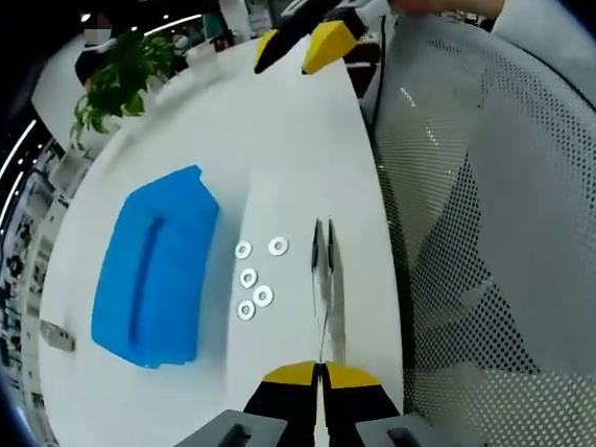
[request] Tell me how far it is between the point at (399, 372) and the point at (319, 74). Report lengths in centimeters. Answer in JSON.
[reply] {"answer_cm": 47.2}
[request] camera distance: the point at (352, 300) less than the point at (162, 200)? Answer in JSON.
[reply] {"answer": true}
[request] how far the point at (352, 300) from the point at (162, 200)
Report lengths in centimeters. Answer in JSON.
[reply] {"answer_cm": 21.8}
